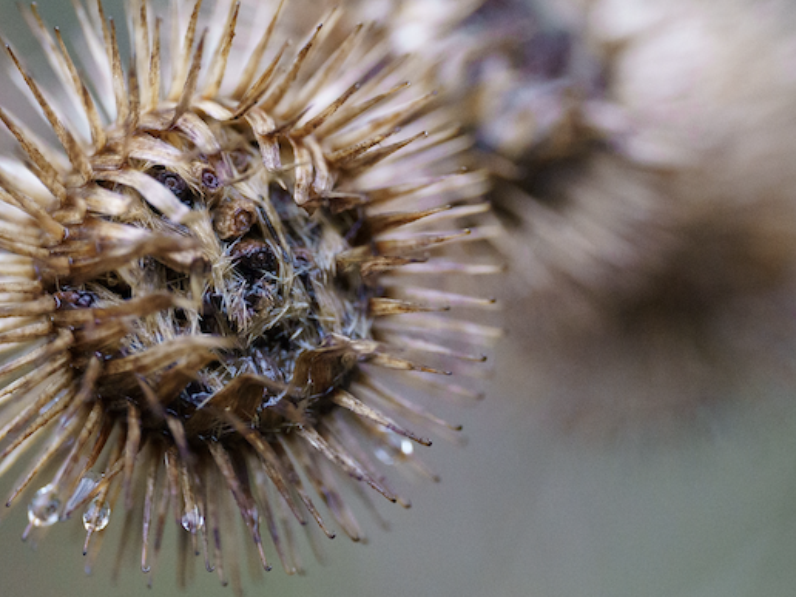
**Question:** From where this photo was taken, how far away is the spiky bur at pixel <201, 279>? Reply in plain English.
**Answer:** 4.7 cm or so.

